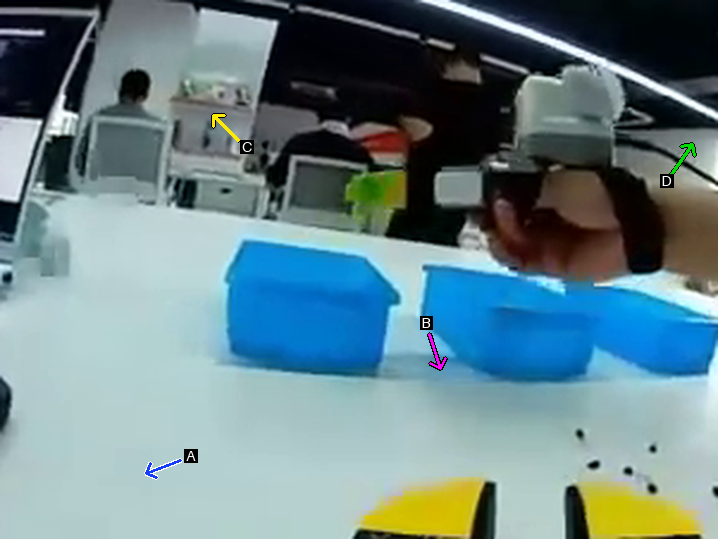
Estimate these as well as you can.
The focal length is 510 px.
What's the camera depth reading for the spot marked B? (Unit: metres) It's 0.37 meters away.
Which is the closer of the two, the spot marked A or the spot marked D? The spot marked A is nearer.
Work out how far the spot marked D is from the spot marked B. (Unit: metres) Around 5.31 meters, point to point.
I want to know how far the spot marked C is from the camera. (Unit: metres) Close to 3.86 meters.
